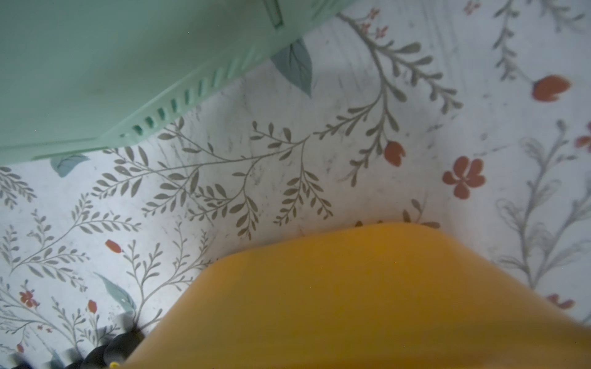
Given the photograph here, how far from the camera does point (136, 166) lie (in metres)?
0.106

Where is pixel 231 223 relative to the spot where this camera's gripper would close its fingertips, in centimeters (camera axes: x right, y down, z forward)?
(-2.9, -3.0, 1.3)

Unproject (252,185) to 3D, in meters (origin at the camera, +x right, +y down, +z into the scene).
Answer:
(-0.016, 0.002, 0.101)

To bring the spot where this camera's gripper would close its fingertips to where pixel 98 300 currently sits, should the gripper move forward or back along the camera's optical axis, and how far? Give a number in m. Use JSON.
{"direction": "forward", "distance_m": 0.038}

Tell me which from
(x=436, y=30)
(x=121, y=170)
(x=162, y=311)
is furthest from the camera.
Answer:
(x=162, y=311)

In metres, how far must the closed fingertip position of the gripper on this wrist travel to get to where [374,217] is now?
0.054

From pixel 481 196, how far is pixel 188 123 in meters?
0.135

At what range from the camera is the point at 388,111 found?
86 mm

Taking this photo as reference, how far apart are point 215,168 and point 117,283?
0.098 m

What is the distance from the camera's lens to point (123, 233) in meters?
0.117

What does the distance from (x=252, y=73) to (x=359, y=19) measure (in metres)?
0.046

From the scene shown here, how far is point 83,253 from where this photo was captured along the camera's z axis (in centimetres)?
12.5

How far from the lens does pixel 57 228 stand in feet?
0.400

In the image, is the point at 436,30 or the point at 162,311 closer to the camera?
the point at 436,30

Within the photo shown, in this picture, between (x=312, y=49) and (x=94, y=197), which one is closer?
(x=312, y=49)

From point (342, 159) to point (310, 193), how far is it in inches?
0.81

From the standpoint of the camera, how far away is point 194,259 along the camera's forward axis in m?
0.116

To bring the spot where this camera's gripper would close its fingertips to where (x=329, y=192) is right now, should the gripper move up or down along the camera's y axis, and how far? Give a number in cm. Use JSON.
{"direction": "up", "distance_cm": 4.6}

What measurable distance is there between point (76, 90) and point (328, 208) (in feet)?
0.300

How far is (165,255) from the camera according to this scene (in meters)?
0.118

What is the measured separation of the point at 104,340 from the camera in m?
0.142

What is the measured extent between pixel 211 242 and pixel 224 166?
0.041 meters

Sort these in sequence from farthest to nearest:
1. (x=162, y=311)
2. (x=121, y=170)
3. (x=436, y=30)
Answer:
(x=162, y=311)
(x=121, y=170)
(x=436, y=30)

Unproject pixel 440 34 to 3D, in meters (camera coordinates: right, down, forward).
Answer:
(0.058, -0.051, 0.077)

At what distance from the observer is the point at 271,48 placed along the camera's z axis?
7.7 cm

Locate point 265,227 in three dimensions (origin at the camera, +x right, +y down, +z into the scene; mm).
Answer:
(-11, 22, 106)

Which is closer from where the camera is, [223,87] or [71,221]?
[223,87]
